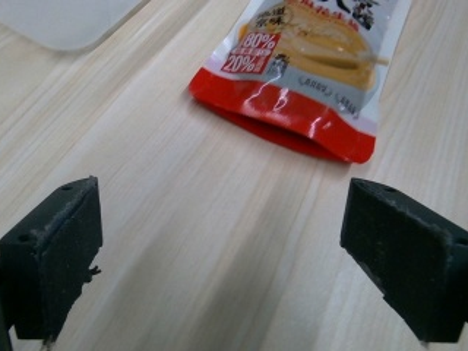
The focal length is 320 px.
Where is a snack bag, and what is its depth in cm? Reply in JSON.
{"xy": [290, 78], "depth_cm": 15.3}
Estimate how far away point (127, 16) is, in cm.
19.2
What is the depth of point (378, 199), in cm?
8.3
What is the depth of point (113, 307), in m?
0.12
